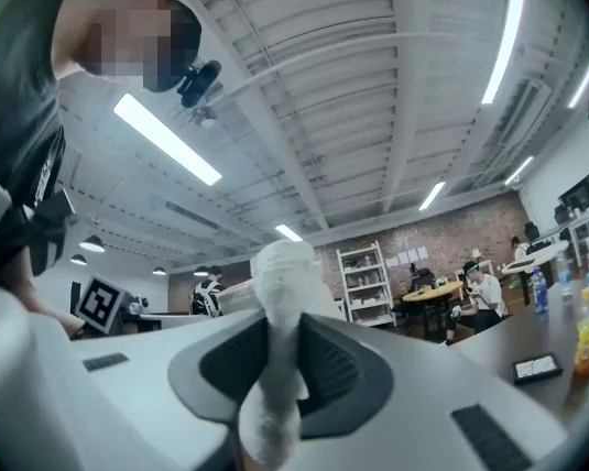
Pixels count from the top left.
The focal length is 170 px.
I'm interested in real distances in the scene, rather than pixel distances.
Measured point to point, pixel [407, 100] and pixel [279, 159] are 1.65 m apart.
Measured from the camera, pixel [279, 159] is 1.86 m away.
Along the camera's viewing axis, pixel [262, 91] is 1.33 m out.
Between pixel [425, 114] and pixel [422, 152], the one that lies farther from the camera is pixel [422, 152].
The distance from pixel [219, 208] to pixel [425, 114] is 4.00 m.
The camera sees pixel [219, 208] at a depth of 3.29 m.
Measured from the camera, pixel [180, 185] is 2.39 m away.
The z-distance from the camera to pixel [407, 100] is 1.31 m.
